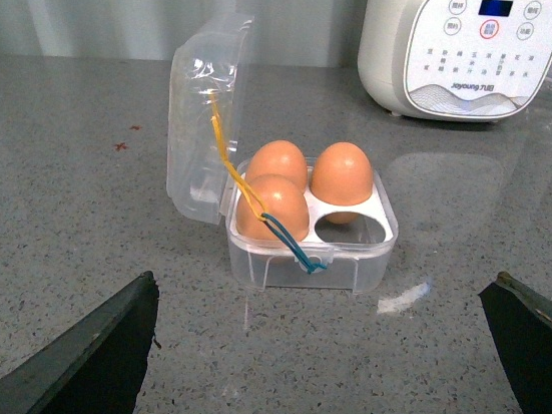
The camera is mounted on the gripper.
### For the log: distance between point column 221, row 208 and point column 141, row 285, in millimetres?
~135 mm

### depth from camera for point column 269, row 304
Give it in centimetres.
~22.7 cm

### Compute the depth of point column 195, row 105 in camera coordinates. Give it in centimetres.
~16.8 cm

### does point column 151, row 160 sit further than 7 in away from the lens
yes

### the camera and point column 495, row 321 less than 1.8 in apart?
no

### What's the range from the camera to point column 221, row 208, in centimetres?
~22.7 cm

